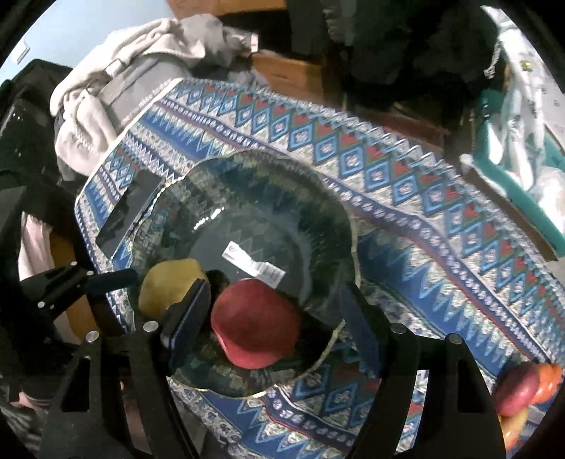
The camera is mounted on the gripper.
What distance separates the red apple @ (258, 328) from the camera? Use a full sentence. In this image, the depth of the red apple @ (258, 328) is roughly 13.8 cm.
What's the depth to the patterned cloth @ (424, 219)? Use a full sentence. The estimated depth of the patterned cloth @ (424, 219) from the camera is 17.0 cm.
If you measured from the camera, would the point at (200, 57) or the yellow fruit @ (166, 282) be closer? Use a full sentence. Depth-wise, of the point at (200, 57) and the yellow fruit @ (166, 282), the nearer is the yellow fruit @ (166, 282).
What's the depth of the point at (135, 197) in this frame? Use a full sentence. In this image, the depth of the point at (135, 197) is roughly 30.6 cm.
The point at (178, 237) vs the point at (313, 285), which is nearer the lens? Use a full sentence. Out of the point at (178, 237) and the point at (313, 285), closest to the camera is the point at (313, 285).
